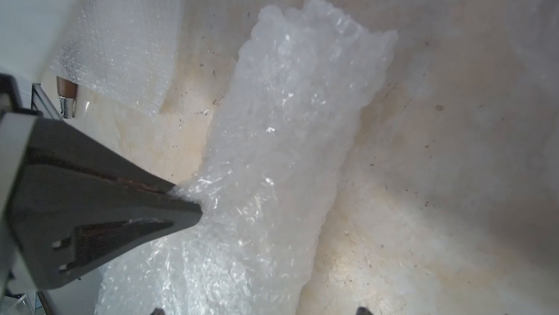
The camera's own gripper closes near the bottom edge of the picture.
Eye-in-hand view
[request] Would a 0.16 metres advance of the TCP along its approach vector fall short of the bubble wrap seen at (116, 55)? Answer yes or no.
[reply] Yes.
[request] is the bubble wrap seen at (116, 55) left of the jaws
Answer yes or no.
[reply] Yes.
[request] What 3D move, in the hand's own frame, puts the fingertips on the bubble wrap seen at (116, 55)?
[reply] 0.199 metres to the left, then 0.073 metres up, then 0.290 metres forward.
